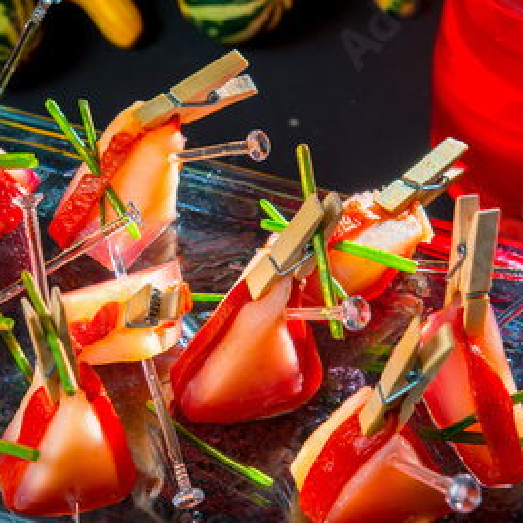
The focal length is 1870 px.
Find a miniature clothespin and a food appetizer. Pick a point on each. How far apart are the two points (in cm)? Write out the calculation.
Miniature clothespin: at (473, 260), depth ≈ 46.2 cm
Food appetizer: at (479, 358), depth ≈ 48.0 cm
Difference across the image ≈ 2.5 cm
Depth difference = 48.0 - 46.2 = 1.8 cm
Distance = sqrt(difference across the image^2 + depth difference^2) = sqrt(2.5^2 + 1.8^2) = 3.1 cm
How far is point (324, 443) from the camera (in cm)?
48.1
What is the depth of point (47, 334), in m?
0.464
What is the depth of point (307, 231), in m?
0.459
